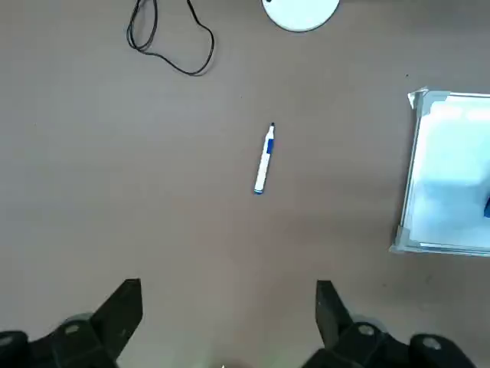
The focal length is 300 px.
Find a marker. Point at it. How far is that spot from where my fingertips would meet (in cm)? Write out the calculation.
Where the fingertips would meet: at (230, 284), depth ~ 15.6 cm
Marker: at (269, 137), depth ~ 55.6 cm
Forward = object depth - fingertip depth = 55.6 - 15.6 = 40.0 cm
Right of the fingertips ~ 5.2 cm
Down from the fingertips ~ -14.5 cm
Total distance = sqrt(forward**2 + right**2 + down**2) = sqrt(40.0**2 + 5.2**2 + (-14.5)**2) = 42.9 cm
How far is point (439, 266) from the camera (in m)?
0.579
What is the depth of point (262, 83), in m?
0.547
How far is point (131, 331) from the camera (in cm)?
12.8
